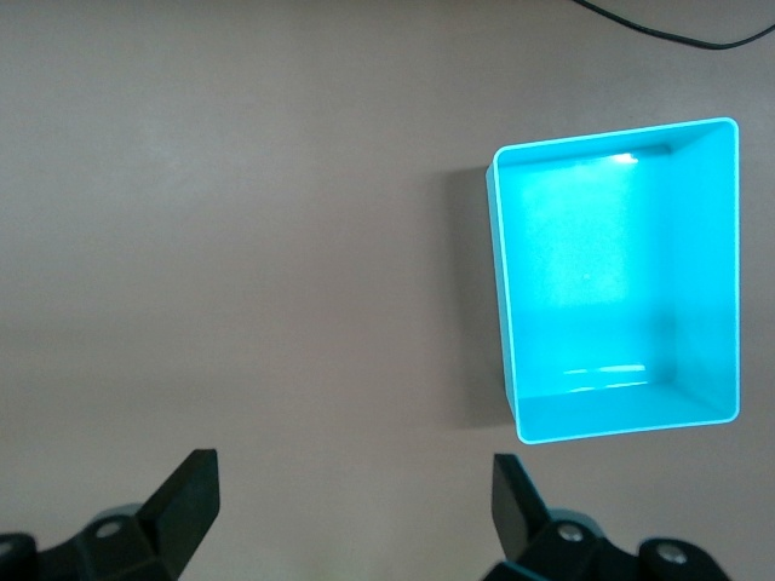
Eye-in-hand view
The turquoise bin at pixel (x=501, y=303) is the target. How far do I shift sideways and vertically to align?

14cm to the right, 0cm up.

Along the approach direction, how far is the turquoise bin at pixel (x=501, y=303) past the fingertips?

38cm.

